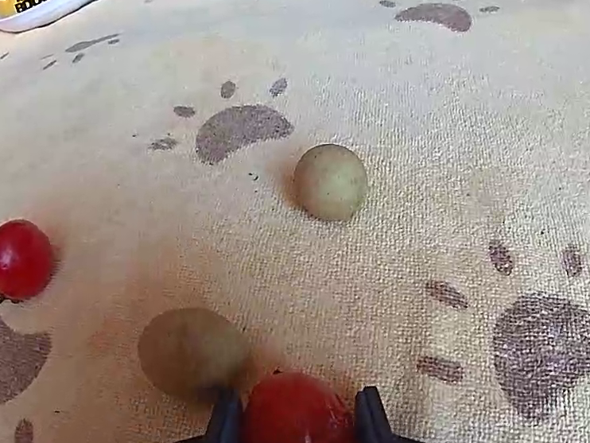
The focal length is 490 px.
Question: If the robot picked up the tomato at <300, 429>, which horizontal direction would it need to carry it to reach the longan?
A. left
B. right
Answer: A

Question: Horizontally in the photo, is the path from the tomato at <300, 429> to the towel at <461, 110> to the right or to the left?
A. left
B. right
Answer: B

Question: To get to the tomato at <300, 429>, does the towel at <461, 110> need to travel up or down in the frame?
A. down
B. up
Answer: A

Question: Is the longan thinner than 7 cm in width?
A. No
B. Yes
Answer: B

